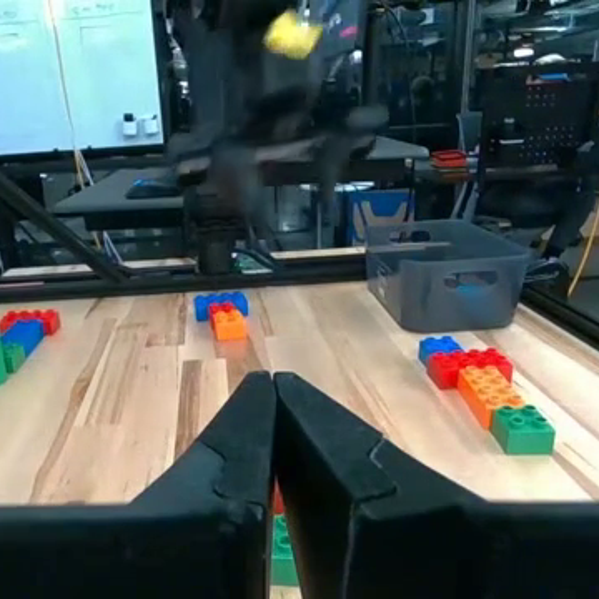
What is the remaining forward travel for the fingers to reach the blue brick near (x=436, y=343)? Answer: 375 mm
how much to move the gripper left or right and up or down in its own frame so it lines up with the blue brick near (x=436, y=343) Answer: right: 189 mm; down: 163 mm
